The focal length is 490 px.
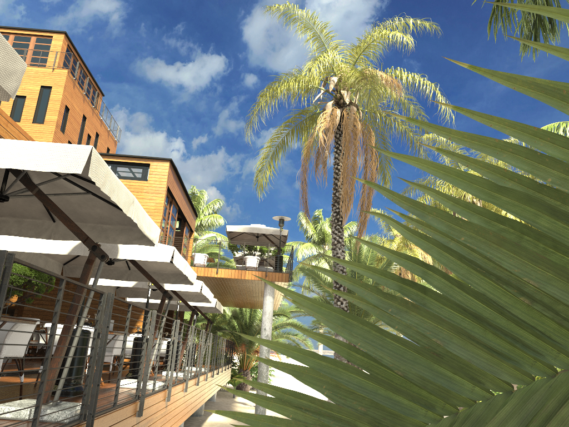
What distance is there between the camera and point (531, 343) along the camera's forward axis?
361 mm

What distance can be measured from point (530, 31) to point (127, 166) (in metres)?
13.5

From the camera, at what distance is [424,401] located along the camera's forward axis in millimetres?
436

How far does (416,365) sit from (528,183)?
0.18 m

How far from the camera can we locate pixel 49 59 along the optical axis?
96.2 feet

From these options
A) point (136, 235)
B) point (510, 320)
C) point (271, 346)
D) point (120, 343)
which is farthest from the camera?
point (120, 343)

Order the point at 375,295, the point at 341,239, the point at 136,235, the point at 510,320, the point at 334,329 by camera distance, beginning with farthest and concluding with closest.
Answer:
the point at 341,239
the point at 136,235
the point at 334,329
the point at 375,295
the point at 510,320

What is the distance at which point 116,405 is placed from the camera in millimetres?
4732

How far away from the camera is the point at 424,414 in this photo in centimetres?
44

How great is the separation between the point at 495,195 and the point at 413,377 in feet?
0.60

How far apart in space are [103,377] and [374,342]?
30.8 ft

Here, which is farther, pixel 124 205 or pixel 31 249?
pixel 31 249

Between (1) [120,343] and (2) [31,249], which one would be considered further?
(1) [120,343]

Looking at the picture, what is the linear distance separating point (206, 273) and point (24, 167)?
14.1m

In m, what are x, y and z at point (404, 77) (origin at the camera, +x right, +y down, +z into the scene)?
(3.54, -3.74, 14.56)

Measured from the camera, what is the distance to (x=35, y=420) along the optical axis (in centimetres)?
298

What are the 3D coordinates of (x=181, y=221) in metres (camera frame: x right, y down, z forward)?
(-5.26, 0.89, 25.13)

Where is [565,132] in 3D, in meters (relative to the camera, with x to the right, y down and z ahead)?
(12.46, -3.16, 21.82)

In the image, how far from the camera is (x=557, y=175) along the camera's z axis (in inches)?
13.2

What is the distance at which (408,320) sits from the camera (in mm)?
448

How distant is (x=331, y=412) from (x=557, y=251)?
0.30 metres

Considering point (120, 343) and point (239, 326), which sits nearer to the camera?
point (120, 343)

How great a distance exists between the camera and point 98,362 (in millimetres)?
3883
